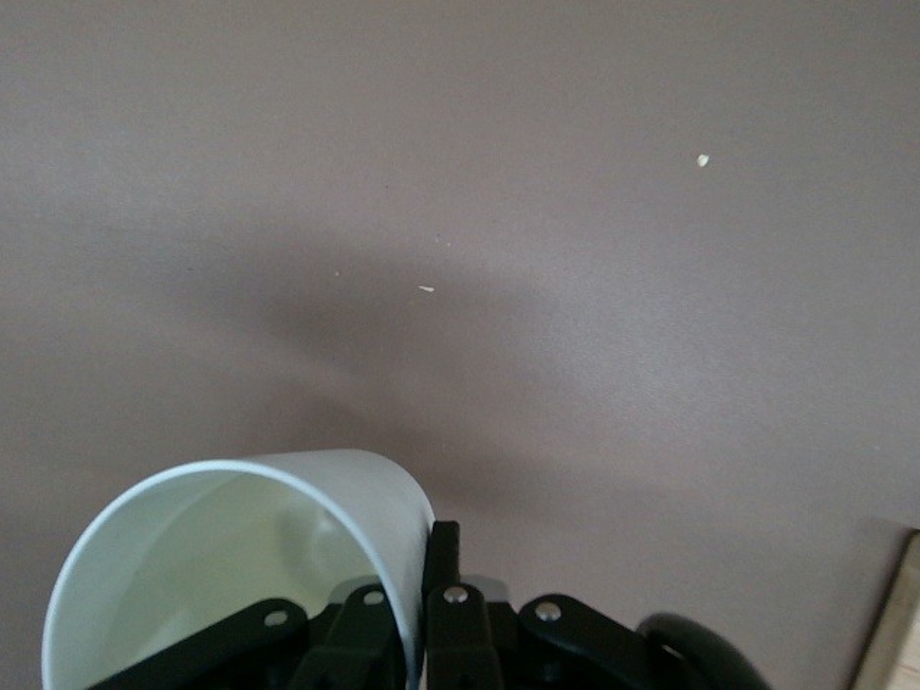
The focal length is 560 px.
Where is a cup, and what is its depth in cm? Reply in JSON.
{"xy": [209, 538], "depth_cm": 16.7}
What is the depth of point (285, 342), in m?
0.237
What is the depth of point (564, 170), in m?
0.229
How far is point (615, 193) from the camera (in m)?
0.229
